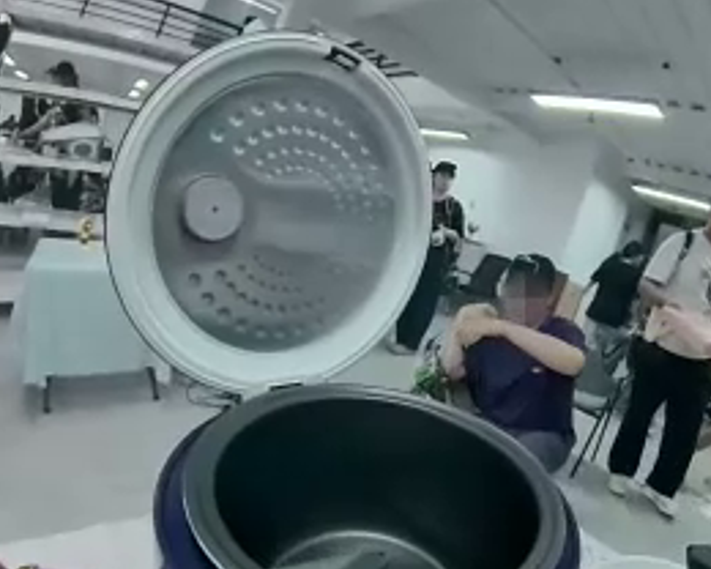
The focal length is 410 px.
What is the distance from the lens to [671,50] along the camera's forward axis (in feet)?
7.346

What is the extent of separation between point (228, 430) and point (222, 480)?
0.117 ft

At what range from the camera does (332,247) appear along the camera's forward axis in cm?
37.2

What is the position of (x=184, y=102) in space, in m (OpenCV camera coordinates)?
(-0.108, -0.110, 0.265)

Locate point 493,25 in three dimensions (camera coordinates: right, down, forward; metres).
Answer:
(0.929, -2.123, 3.059)

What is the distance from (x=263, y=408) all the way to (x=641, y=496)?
2417 millimetres

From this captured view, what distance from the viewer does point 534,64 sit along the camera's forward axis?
3392 mm

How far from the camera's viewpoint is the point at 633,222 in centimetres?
417.6

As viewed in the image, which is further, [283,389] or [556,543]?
[283,389]

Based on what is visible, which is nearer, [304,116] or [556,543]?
[556,543]

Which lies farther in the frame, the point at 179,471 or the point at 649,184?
the point at 649,184

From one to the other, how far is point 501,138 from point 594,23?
7.150 ft

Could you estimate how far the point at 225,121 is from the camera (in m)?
0.292

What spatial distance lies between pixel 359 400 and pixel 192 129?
23.2 centimetres

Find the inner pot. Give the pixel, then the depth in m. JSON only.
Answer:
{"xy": [378, 507], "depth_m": 0.350}

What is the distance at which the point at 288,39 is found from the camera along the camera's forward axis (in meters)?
0.285

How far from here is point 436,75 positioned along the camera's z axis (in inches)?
162.90

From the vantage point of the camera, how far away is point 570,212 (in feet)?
13.563
